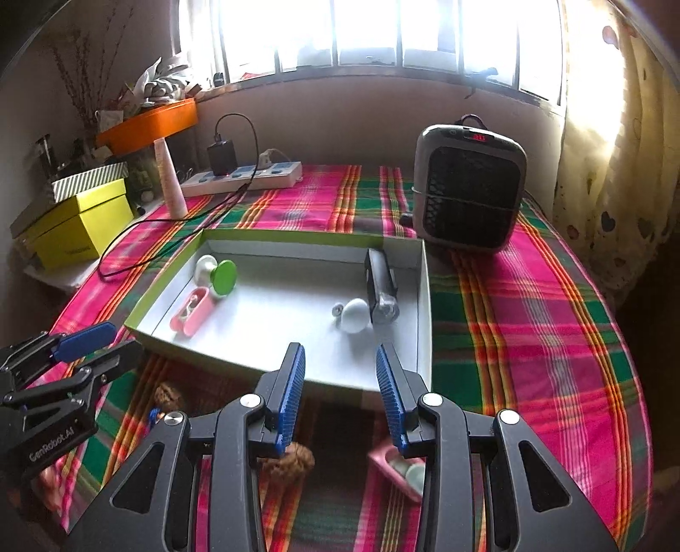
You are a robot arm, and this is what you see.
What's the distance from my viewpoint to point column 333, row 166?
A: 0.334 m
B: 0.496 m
B
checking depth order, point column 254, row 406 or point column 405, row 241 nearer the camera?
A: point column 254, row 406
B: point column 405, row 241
A
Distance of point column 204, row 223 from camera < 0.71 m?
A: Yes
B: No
A
